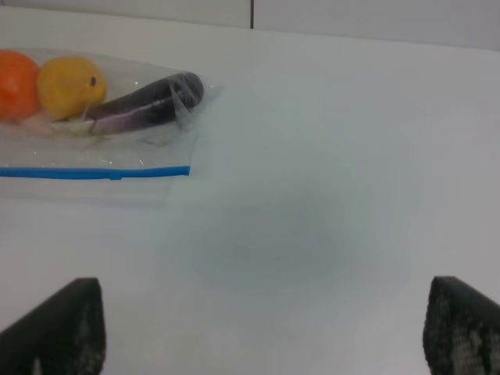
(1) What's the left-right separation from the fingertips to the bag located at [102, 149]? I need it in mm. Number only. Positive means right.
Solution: -153
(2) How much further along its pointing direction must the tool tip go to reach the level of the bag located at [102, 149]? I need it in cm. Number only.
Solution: 40.4
